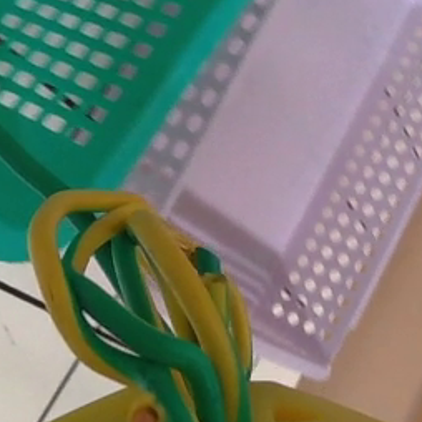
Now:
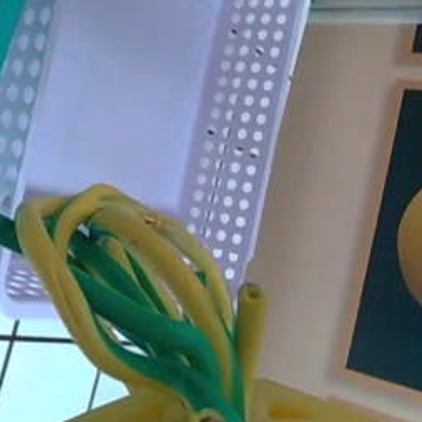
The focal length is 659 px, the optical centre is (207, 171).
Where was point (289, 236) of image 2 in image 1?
[372, 321]
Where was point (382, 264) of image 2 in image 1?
out of view
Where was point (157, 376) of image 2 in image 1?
on the gripper
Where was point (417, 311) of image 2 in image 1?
out of view
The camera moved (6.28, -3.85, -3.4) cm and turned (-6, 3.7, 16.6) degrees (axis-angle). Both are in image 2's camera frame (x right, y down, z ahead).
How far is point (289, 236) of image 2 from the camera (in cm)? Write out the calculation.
Same point in image 1: (372, 321)
Lens distortion: small
Corrected for the turn = (372, 321) rotated by (6, -3.7, -16.6) degrees = (351, 204)
Parallax in x = 351 - 289 = 62 px
Pixels from centre = 351 - 207 = 144 px
Depth = (focal length × move right - pixels from centre × move ahead) / parallax = (659 × 6.28 - 144 × (-3.4)) / 62 = (4138.52 - (-489.6)) / 62 = 4628.12 / 62 = 74.6 cm
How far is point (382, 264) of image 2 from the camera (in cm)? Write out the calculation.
Same point in image 1: out of view, so can't triangulate
Depth by eye ≈ 69.1 cm
